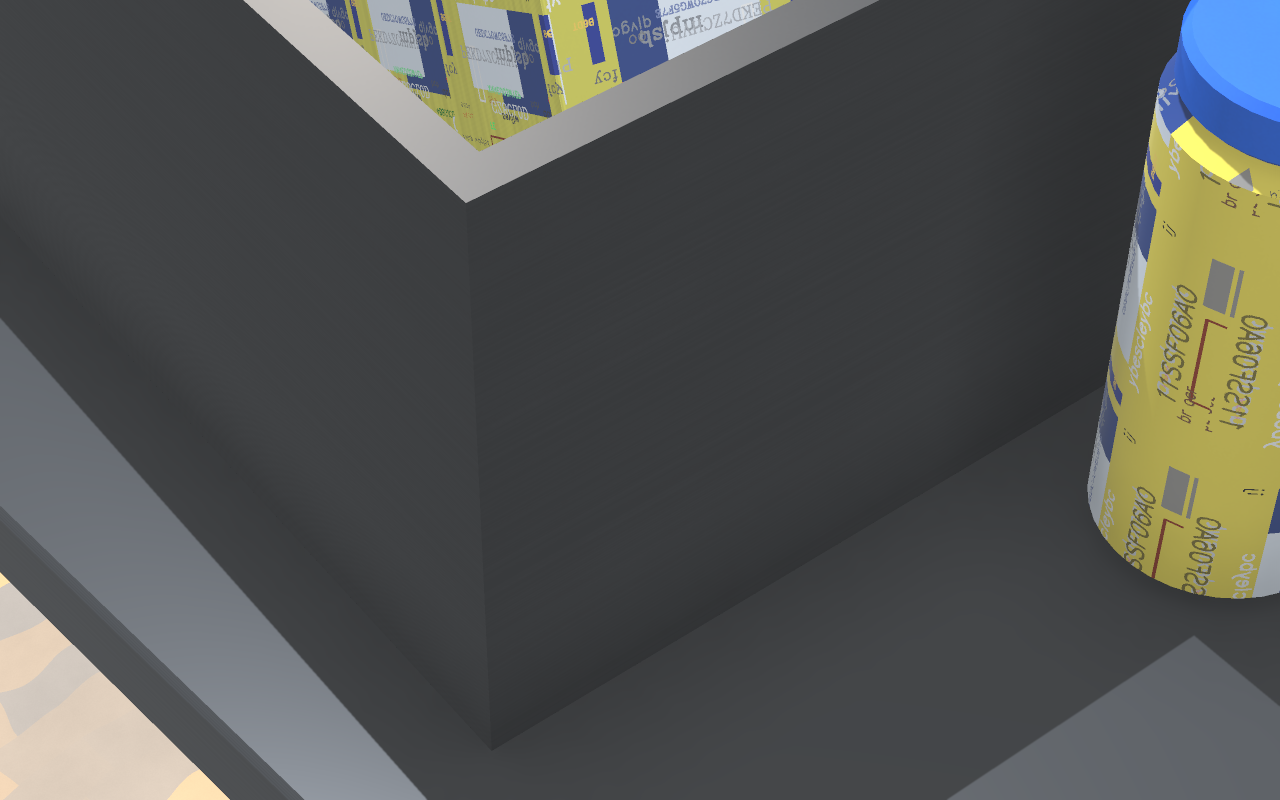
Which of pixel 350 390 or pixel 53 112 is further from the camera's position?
pixel 53 112

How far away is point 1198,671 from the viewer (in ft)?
2.218

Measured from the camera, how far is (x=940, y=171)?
2.081 feet

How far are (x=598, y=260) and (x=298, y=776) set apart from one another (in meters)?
0.156

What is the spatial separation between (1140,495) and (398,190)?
0.703ft

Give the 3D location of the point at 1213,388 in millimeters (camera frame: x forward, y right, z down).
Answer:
(638, 130, -3)

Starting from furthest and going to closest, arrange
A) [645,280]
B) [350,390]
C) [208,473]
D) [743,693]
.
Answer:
[208,473], [743,693], [350,390], [645,280]

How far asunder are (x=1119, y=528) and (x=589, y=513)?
0.144 m

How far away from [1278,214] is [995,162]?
0.074 meters

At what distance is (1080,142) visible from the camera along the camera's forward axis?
66.5 centimetres

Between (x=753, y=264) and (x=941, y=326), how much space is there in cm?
8.1

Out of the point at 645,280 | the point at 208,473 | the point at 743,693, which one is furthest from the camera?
the point at 208,473

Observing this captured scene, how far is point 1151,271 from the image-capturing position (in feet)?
2.085

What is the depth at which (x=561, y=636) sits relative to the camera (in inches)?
25.50

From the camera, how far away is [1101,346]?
0.731 meters

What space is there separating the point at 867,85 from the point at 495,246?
9.7 centimetres

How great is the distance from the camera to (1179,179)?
2.007ft

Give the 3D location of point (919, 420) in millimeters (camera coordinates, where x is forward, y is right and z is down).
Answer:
(694, 69, 5)

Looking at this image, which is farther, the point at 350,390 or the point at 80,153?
the point at 80,153

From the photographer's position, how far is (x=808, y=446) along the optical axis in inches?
26.28

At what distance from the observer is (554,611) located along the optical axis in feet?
2.099

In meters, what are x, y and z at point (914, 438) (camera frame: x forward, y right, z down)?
(0.697, 0.068, 0.010)
